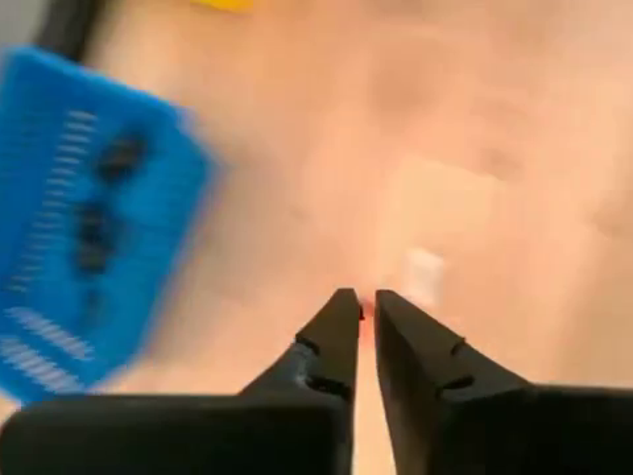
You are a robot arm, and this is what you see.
[request] So how far is the spot at pixel (199, 264) from the spot at pixel (203, 143), in millimeters? No need to be exact. Digits only.
[reply] 68
[request] What's the distance to the spot at pixel (150, 352) from the camera position, in millimeters? No need to be exact. Digits only.
[reply] 238
[request] Which is farther away in this picture, the spot at pixel (203, 143) or the spot at pixel (623, 284)?
[reply] spot at pixel (203, 143)
[request] How far into the scene is the spot at pixel (329, 191), counting from the camera, in millimeters? No need to be exact. Digits only.
[reply] 219
[request] Find the distance between the spot at pixel (150, 352) and the spot at pixel (327, 106). Answer in millimeters. No need to be exact. Digits only.
[reply] 166
[request] Please verify whether the lens is less than 140mm from the spot at pixel (591, 205).
[reply] no
